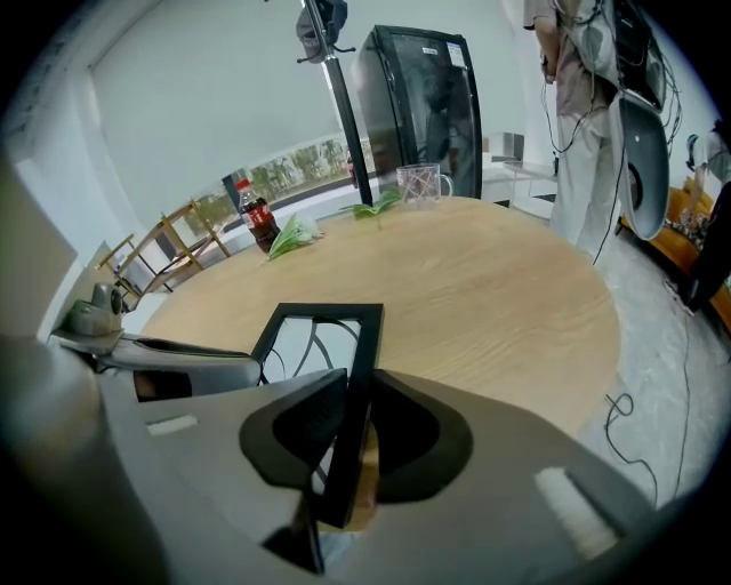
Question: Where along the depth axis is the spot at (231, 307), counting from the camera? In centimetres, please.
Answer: ~22.7 cm

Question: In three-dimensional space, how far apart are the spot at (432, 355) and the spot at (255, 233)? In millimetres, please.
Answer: ~364 mm

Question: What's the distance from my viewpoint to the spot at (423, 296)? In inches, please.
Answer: ~6.5 in

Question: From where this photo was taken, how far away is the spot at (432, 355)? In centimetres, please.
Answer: ~12.1 cm

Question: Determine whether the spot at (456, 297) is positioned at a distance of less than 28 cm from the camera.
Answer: yep

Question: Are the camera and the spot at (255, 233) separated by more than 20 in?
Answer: nope

